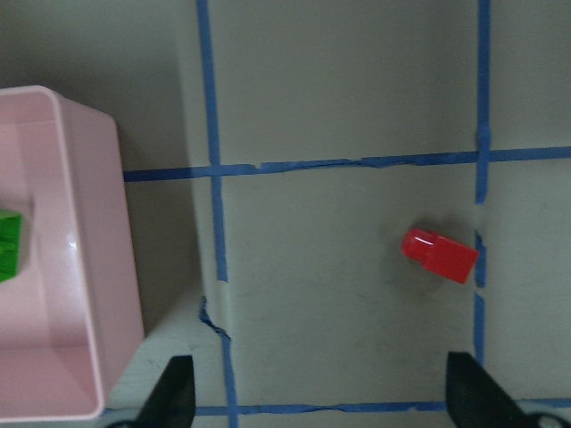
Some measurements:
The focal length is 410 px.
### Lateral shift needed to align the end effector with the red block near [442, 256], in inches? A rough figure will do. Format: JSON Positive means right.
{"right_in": 5}

